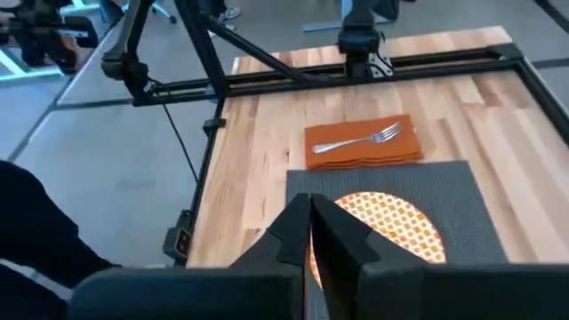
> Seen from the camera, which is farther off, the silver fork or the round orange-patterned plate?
the silver fork
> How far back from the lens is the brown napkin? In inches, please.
23.6 in
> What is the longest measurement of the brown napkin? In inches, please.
9.1 in
